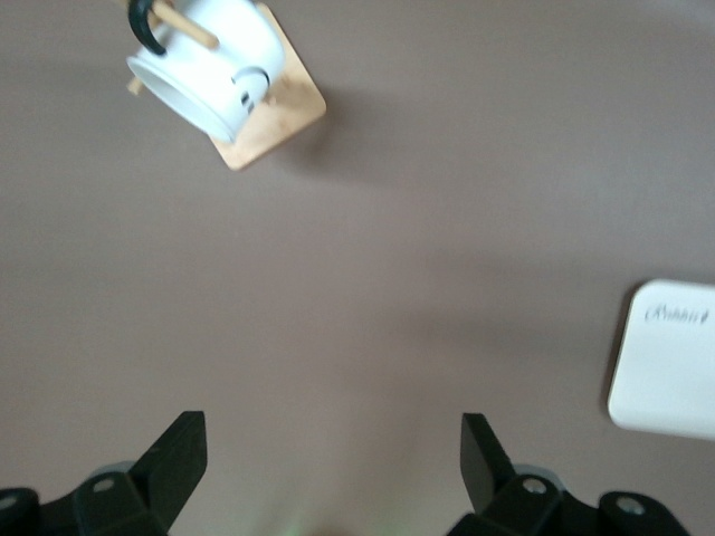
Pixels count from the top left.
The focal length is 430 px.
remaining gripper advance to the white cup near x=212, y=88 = 7 in
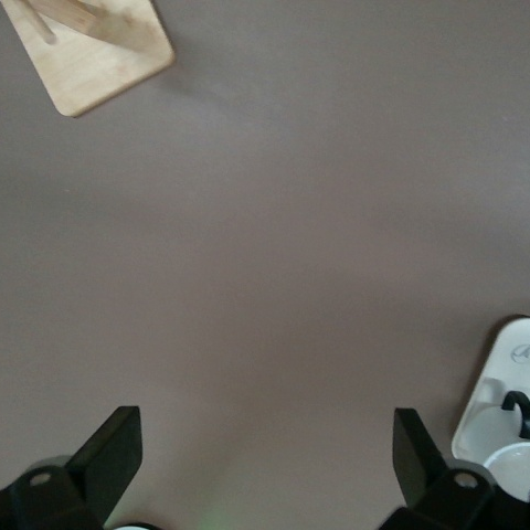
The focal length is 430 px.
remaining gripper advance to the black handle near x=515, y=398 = 13 in
